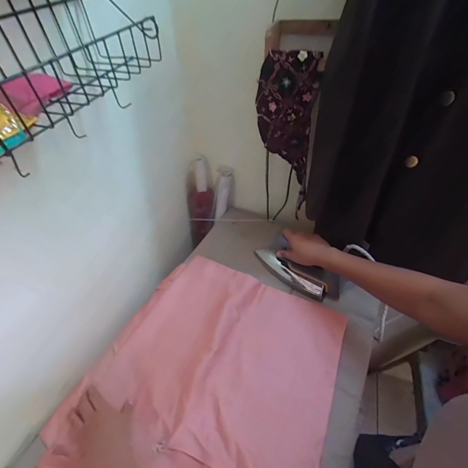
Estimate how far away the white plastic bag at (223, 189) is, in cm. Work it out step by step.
Edges: (225, 165), (219, 219)
Physical size: about 16.3 cm
Size in pixels = sqrt((225 - 219)^2 + (219 - 165)^2) = 54 px
Focal length: about 280 px
Depth = focal length * physical size / size in pixels = 280 * 16.3 / 54 = 84.5 cm
